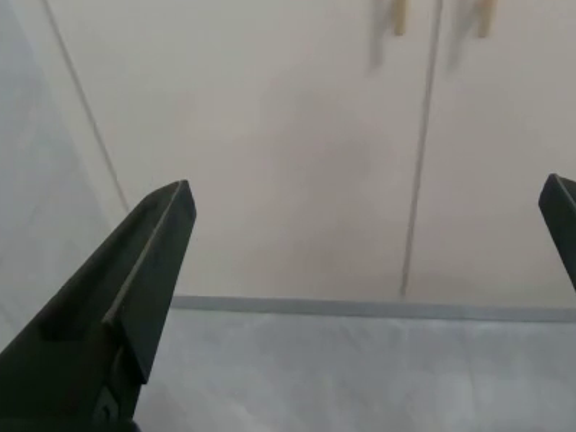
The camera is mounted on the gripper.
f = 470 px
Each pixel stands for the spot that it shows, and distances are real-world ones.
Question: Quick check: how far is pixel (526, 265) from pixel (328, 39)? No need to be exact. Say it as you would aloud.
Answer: thirty-seven centimetres

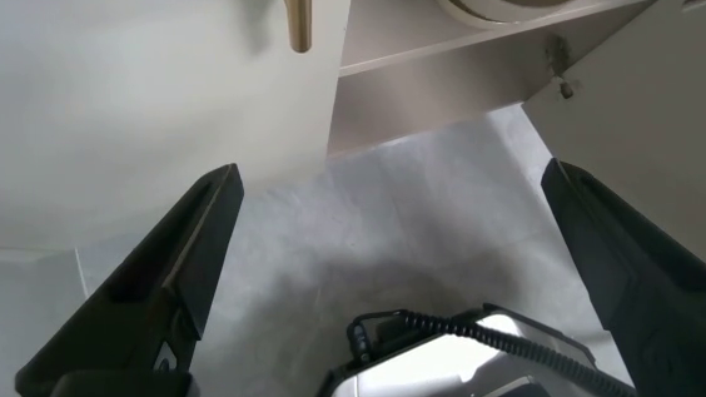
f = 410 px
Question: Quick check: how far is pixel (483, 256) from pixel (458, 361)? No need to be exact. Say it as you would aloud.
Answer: twenty-seven centimetres

